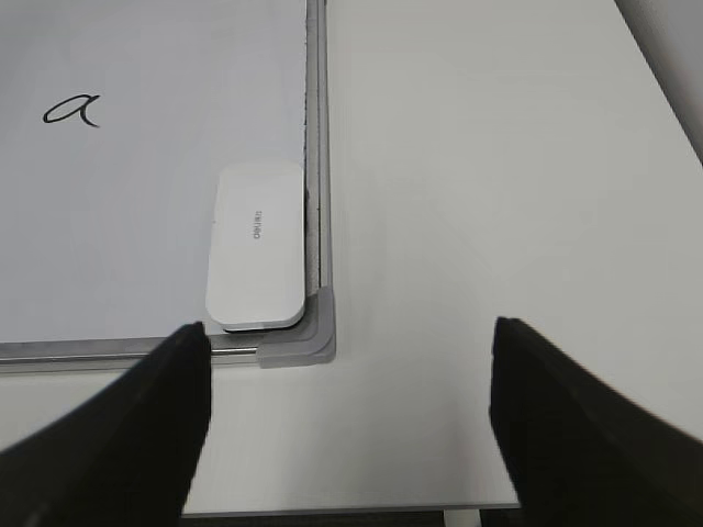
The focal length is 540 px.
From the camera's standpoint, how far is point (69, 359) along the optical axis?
1.134 ft

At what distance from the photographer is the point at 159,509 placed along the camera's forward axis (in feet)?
0.30

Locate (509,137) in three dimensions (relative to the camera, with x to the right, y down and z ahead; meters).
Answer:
(0.131, -0.090, 0.457)

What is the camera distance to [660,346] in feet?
1.16

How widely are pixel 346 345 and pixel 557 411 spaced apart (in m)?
0.27

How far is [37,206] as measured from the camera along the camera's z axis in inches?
16.53

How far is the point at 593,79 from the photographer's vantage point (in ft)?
1.63

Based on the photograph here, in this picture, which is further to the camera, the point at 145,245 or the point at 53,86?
the point at 53,86

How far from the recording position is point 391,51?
0.52 metres

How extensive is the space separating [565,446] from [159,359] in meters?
0.07

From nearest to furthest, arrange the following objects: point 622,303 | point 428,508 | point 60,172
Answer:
1. point 428,508
2. point 622,303
3. point 60,172

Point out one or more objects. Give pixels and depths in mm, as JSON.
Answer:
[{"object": "grey corner cap", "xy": [302, 338], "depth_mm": 346}]

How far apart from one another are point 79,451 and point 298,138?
1.301 ft

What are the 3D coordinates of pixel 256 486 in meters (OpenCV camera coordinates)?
(-0.056, 0.139, 0.309)

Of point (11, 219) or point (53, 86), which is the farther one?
point (53, 86)

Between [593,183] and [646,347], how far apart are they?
0.451 ft

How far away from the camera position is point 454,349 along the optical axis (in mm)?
353

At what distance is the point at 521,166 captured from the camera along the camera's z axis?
17.29 inches
